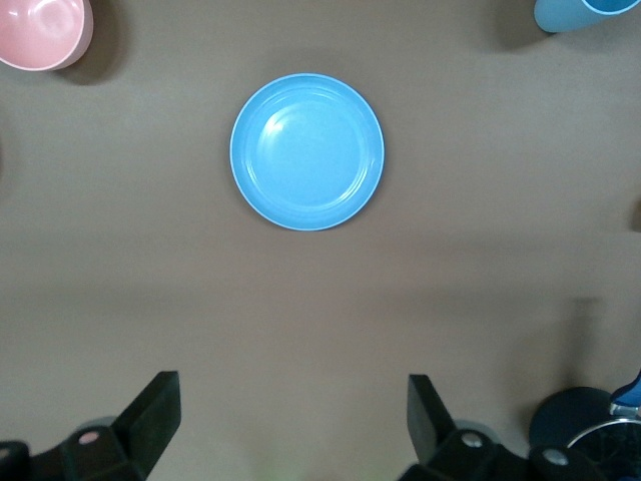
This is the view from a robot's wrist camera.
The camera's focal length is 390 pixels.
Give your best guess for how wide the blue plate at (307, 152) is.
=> around 19.8 cm
